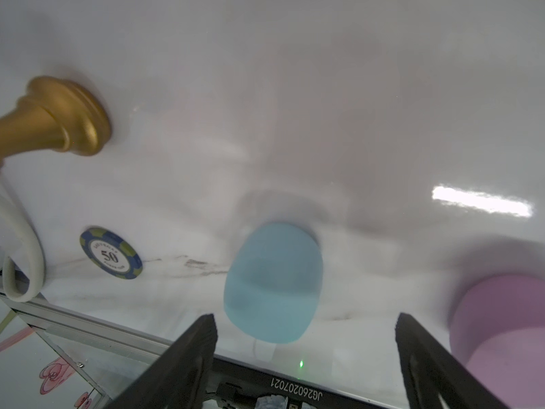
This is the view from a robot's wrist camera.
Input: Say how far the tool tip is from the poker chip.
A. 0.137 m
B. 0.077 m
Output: A. 0.137 m
